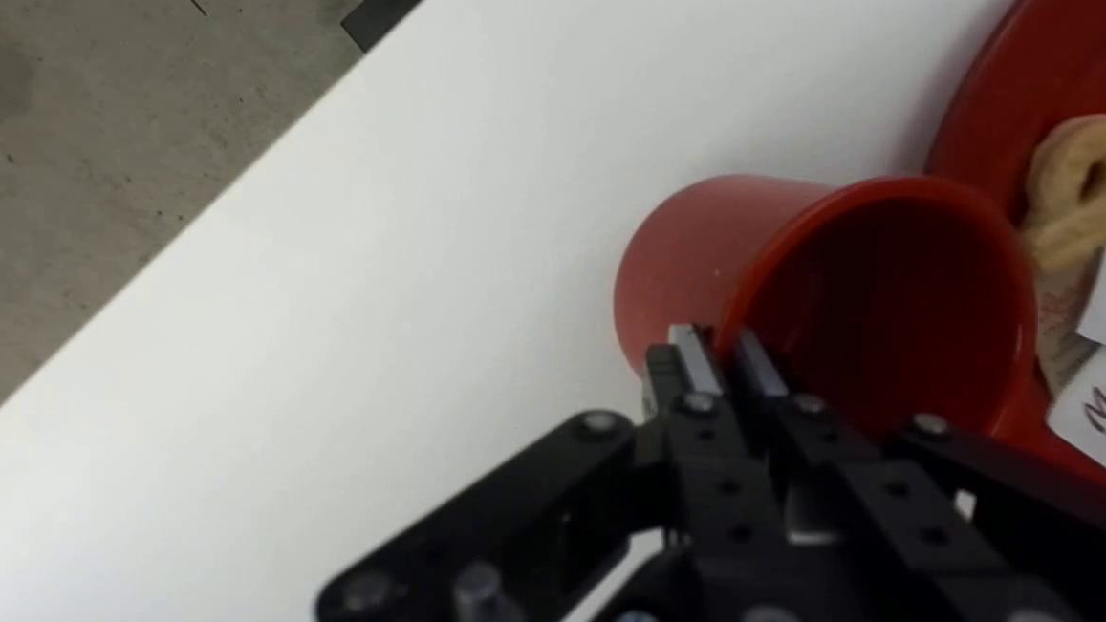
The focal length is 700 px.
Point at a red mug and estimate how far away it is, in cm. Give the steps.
Pixel: (870, 271)
Edge pixels: (614, 303), (1033, 308)
Span in the image = sqrt((1033 - 614)^2 + (308 - 303)^2) = 419 px
True span ≈ 12.3 cm
Depth = focal length * true span / span in the image = 700 * 12.3 / 419 = 20.5 cm
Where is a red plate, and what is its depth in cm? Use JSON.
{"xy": [1087, 52], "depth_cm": 22.8}
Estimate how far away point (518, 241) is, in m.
0.258
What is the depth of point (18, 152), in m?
1.184
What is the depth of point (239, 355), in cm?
27.5
